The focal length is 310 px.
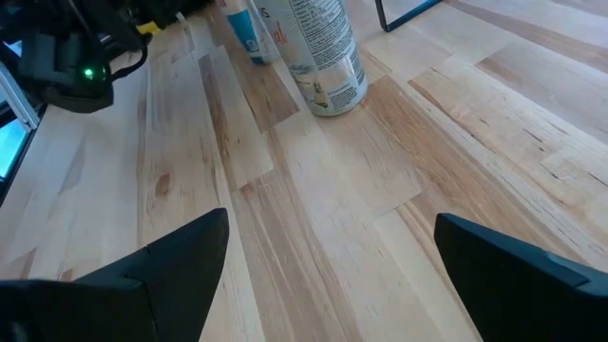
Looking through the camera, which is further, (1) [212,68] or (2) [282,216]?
(1) [212,68]

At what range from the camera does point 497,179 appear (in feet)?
0.597

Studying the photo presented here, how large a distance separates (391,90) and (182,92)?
11.13 inches

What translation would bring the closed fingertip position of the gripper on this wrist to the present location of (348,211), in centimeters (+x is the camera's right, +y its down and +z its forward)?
(1.6, 0.8, 9.8)

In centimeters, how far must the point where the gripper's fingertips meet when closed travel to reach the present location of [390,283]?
8.2

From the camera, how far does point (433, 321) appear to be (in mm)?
152

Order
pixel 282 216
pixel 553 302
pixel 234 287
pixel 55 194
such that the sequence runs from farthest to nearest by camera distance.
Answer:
pixel 55 194 > pixel 282 216 > pixel 234 287 > pixel 553 302

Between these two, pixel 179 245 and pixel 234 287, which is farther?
pixel 234 287

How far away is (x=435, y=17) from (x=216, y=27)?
35.6 cm

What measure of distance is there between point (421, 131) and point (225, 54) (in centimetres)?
31.3

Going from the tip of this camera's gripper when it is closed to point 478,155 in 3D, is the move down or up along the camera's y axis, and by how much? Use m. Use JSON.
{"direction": "up", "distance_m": 0.029}

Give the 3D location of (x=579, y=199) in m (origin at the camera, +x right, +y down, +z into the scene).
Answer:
(0.141, 0.015, 0.159)

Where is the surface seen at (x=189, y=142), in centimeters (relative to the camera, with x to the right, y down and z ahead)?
(-12.9, -3.2, 33.1)

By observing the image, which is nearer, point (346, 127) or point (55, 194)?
point (346, 127)

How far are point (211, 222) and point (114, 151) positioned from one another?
366 millimetres

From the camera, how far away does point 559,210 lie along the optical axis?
160mm

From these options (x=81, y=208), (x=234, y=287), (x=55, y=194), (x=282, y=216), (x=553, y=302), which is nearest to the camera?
(x=553, y=302)

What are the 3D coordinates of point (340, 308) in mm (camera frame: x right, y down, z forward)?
(18, 77, 172)

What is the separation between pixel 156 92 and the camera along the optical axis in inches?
17.35

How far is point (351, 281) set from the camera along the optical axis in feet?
0.586

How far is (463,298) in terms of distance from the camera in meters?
0.094

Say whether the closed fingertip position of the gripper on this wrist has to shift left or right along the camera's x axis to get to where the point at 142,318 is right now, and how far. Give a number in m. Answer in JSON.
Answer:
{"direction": "left", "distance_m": 0.041}

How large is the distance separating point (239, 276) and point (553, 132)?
0.718 feet

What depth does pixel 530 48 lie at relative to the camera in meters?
0.230

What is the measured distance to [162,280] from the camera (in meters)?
0.061

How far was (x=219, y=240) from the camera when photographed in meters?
0.093

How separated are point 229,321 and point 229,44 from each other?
1.246 ft
